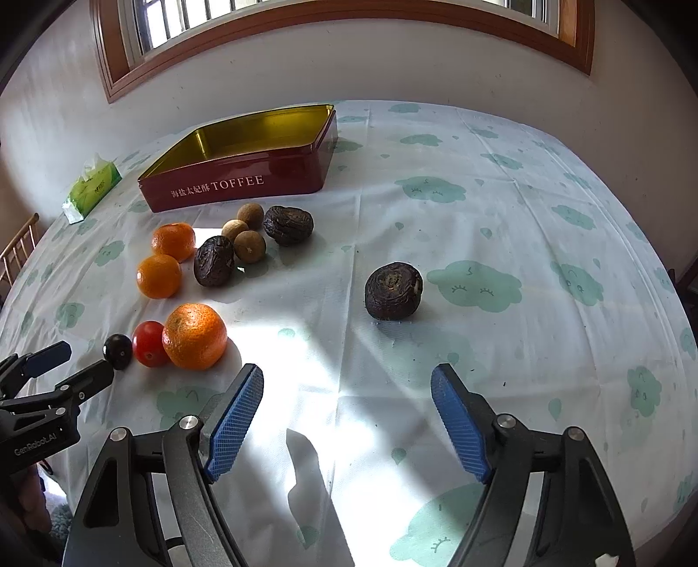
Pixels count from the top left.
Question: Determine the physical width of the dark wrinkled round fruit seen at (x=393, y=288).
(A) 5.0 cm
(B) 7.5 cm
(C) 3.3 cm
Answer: C

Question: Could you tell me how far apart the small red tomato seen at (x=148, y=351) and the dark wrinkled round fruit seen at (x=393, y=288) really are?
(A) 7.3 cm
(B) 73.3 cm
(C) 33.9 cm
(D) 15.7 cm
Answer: D

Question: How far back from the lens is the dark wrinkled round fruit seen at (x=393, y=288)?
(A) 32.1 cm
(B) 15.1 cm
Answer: B

